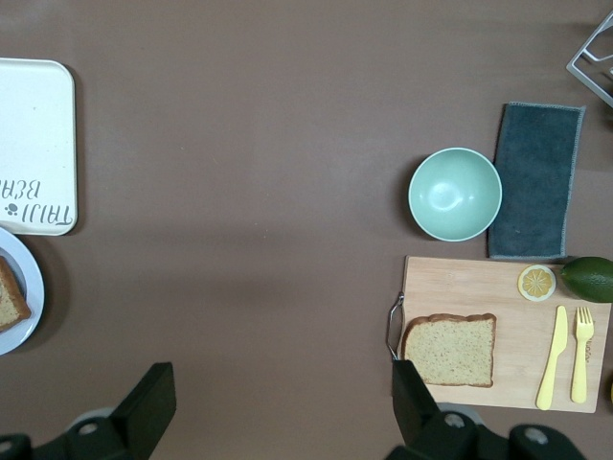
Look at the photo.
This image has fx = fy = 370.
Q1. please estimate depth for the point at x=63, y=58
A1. about 56.0 cm

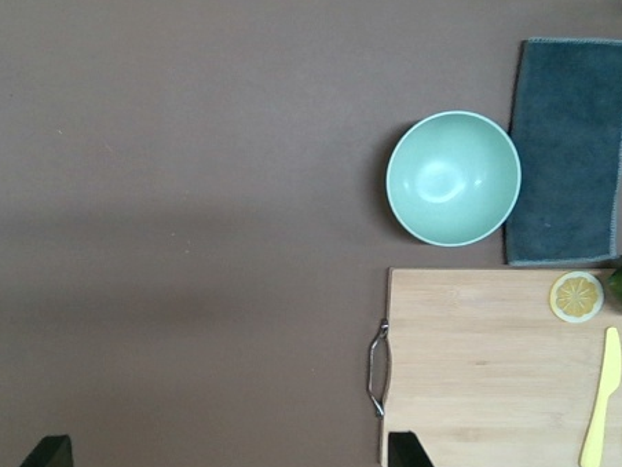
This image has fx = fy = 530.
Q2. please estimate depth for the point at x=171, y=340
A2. about 59.3 cm

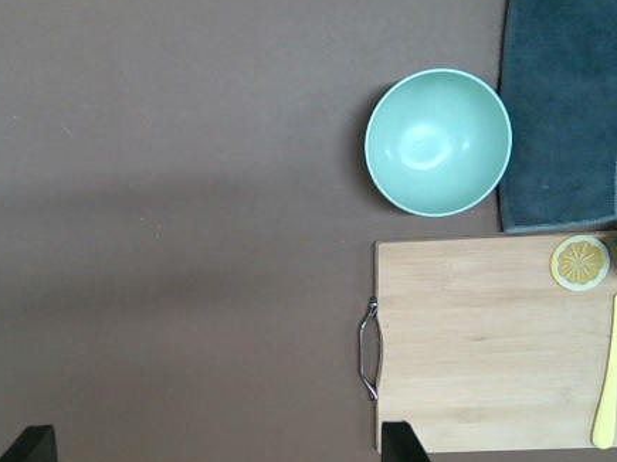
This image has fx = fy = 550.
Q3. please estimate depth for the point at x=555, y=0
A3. about 54.1 cm

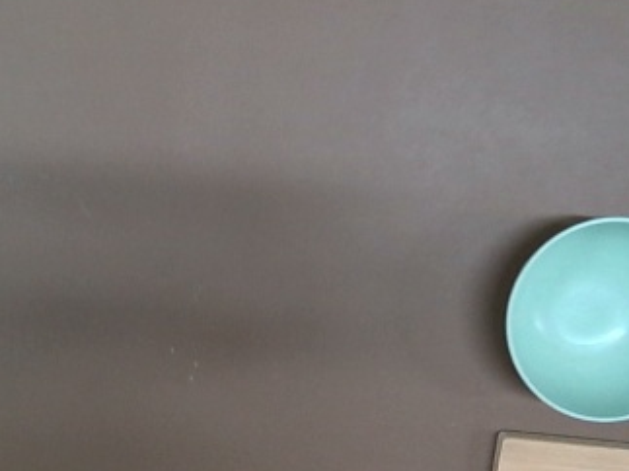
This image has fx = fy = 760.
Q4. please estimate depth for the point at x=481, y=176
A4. about 51.4 cm

